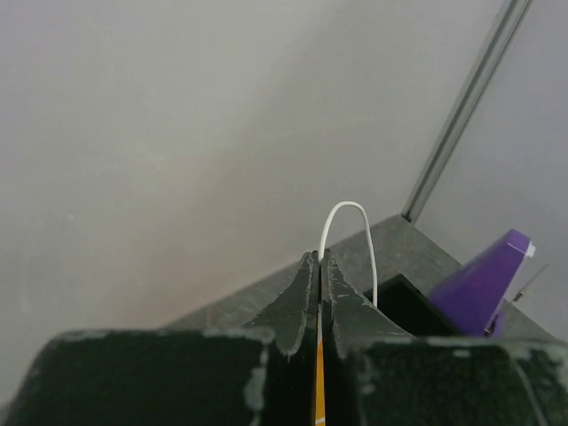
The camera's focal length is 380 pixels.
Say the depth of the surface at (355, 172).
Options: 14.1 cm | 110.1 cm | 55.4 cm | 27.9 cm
55.4 cm
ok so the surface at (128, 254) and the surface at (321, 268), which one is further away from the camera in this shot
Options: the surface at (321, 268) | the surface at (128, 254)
the surface at (128, 254)
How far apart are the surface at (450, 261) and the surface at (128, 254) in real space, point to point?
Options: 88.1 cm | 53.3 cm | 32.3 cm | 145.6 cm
53.3 cm
